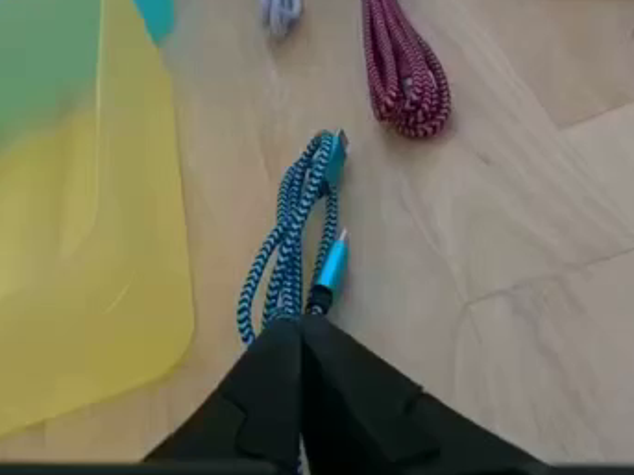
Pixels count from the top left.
1. Does pixel [499, 250] or pixel [10, 302] sit farther from the camera?
Options: pixel [499, 250] | pixel [10, 302]
pixel [499, 250]
2. Depth of pixel [520, 280] from the viewer?
Options: 71.2 cm | 16.9 cm | 34.7 cm | 8.3 cm
16.9 cm
3. What's the range from the camera to pixel [320, 189]?
Options: 20.0 cm | 43.9 cm
20.0 cm
4. From this vantage point, how far off is pixel [542, 24]?
Options: 22.4 cm | 67.6 cm | 38.9 cm | 12.9 cm
22.4 cm
5. How far does the camera sit from pixel [73, 278]?
Options: 29.0 cm | 58.1 cm | 7.2 cm | 14.5 cm
14.5 cm
